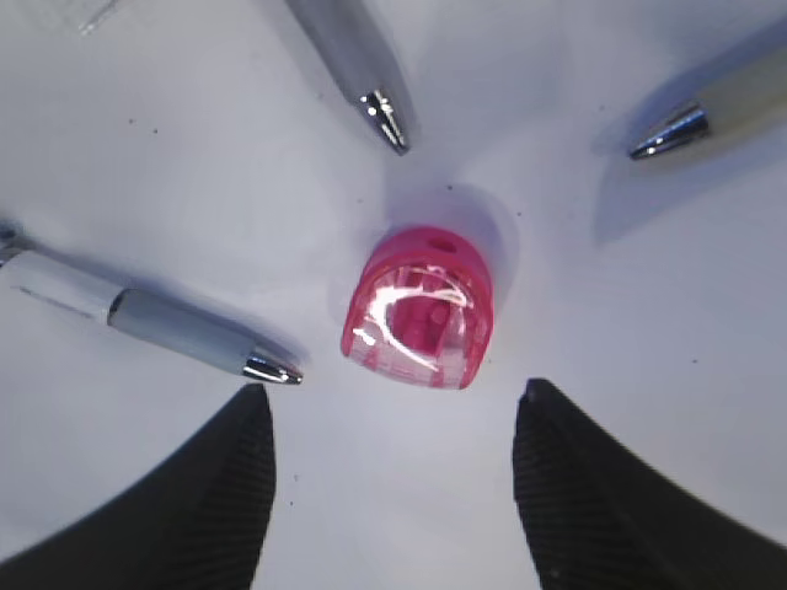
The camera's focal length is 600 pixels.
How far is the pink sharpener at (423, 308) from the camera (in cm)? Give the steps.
Physical span ≈ 4.0 cm
Edge pixels: (400, 380), (449, 232)
Apparent span = √((449 - 400)² + (380 - 232)²) = 156 px
Depth = focal length · physical span / apparent span = 600 · 4.0 / 156 = 15.4 cm
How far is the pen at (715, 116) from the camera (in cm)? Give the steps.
Physical span ≈ 1.0 cm
Edge pixels: (702, 90), (724, 133)
Apparent span = √((724 - 702)² + (133 - 90)²) = 48 px
Depth = focal length · physical span / apparent span = 600 · 1.0 / 48 = 12.5 cm
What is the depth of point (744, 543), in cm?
6.6
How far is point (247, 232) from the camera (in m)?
0.165
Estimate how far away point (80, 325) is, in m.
0.184
